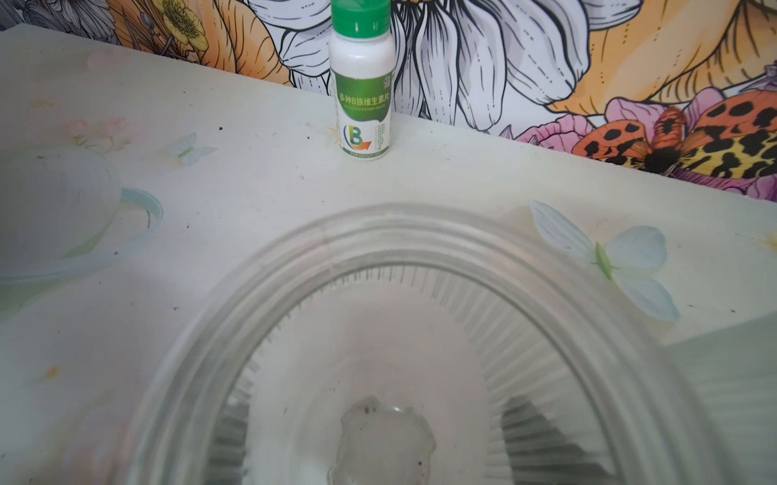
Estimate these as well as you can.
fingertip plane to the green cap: 156 millimeters.
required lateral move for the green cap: Left.
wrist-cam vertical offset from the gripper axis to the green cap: Up by 136 millimeters.
